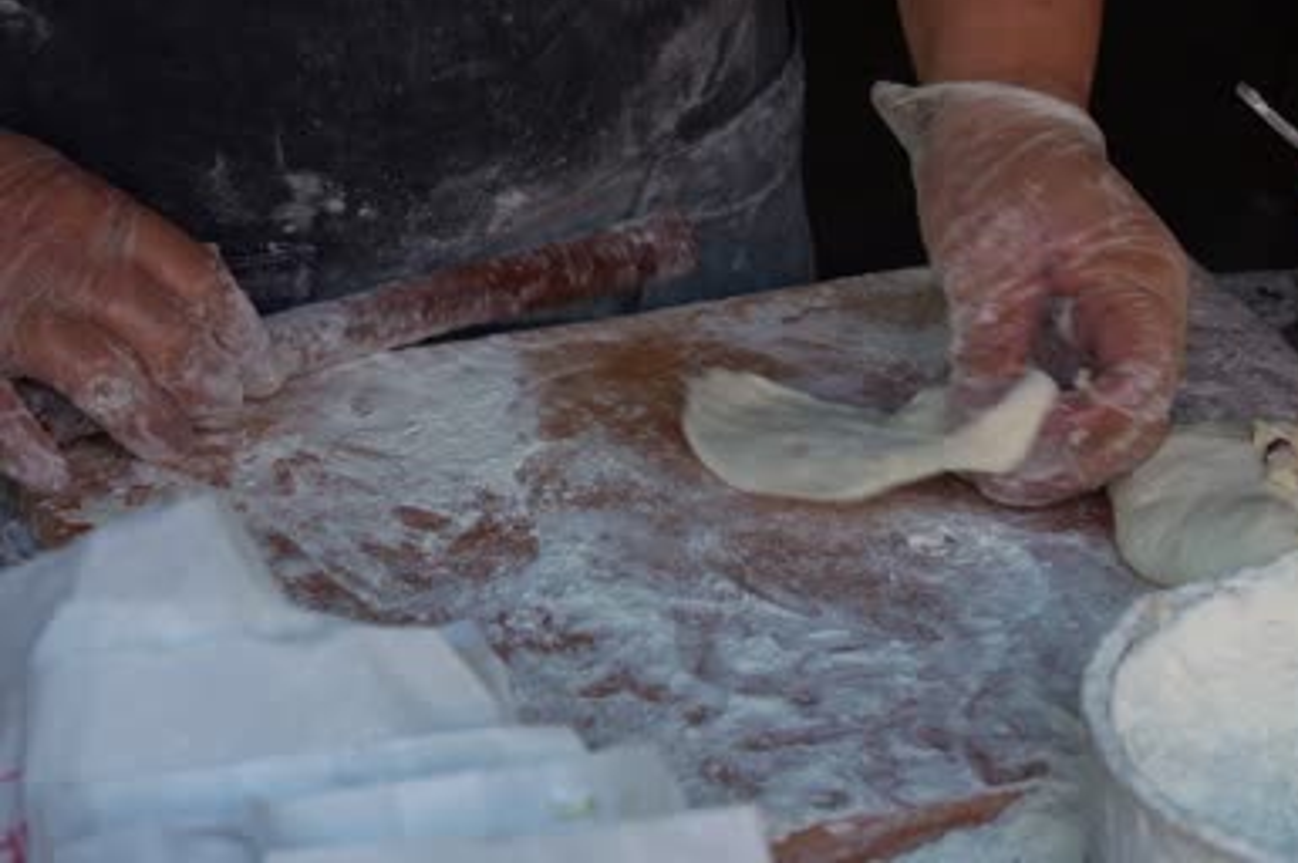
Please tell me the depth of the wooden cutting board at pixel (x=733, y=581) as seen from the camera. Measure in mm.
Approx. 1281 mm
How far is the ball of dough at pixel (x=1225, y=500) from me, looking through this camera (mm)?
Approx. 1272 mm
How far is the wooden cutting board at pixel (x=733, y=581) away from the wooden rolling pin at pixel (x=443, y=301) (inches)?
Approx. 9.2 in
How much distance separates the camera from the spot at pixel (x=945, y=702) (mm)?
Approx. 1212 mm
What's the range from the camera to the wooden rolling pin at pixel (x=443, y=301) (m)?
Approx. 1.437 m
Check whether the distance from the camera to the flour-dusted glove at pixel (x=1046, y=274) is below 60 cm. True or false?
False
